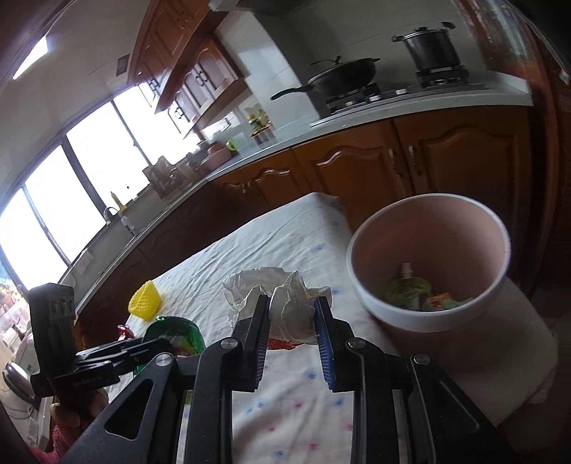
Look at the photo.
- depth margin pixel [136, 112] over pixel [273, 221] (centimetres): 106.8
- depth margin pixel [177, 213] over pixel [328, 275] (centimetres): 114.7
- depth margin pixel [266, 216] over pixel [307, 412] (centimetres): 39.6
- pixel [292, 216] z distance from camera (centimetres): 47.2
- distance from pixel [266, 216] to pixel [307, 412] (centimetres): 46.1
